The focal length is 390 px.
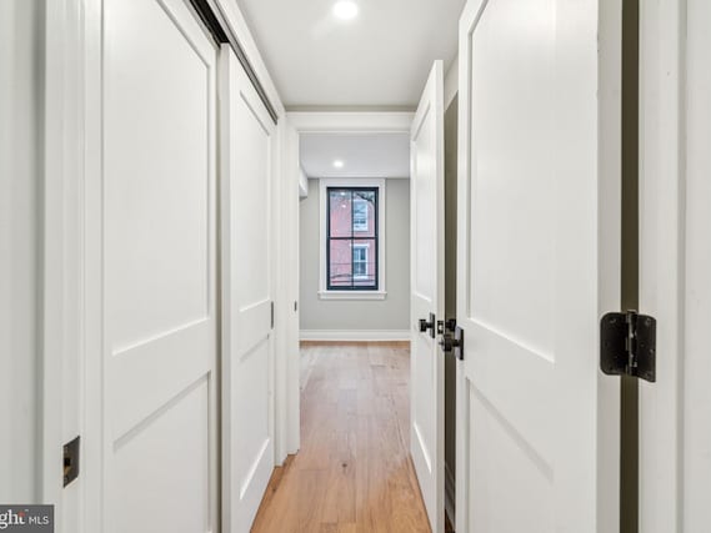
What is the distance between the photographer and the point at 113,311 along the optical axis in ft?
2.70

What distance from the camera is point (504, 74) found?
3.07 ft

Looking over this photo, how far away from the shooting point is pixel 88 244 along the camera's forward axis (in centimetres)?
72

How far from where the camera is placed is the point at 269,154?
2145 millimetres

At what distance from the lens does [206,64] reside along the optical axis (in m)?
1.35

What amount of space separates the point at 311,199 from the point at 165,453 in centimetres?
511

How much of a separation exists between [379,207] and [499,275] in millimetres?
5030

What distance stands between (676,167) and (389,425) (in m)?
2.67

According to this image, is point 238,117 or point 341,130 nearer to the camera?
point 238,117

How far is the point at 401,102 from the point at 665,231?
6.87ft

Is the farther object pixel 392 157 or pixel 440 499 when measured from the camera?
pixel 392 157

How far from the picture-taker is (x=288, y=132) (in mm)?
2397

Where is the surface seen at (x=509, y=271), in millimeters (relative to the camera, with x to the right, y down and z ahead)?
(363, 12, 899)

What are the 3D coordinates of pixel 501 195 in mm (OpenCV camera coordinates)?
(364, -177, 947)

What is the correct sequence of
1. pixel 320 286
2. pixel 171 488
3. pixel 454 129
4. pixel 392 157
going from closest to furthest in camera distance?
1. pixel 171 488
2. pixel 454 129
3. pixel 392 157
4. pixel 320 286

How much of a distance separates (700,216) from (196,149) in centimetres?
129

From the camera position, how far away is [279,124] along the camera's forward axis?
230cm

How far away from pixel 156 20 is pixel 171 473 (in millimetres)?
1223

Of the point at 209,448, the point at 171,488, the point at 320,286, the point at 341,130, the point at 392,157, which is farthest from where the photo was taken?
the point at 320,286

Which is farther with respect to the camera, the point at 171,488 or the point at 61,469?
the point at 171,488

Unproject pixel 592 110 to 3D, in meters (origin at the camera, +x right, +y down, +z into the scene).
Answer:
(0.35, -0.23, 0.56)

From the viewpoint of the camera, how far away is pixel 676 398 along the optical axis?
19.2 inches

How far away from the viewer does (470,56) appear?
1202 millimetres
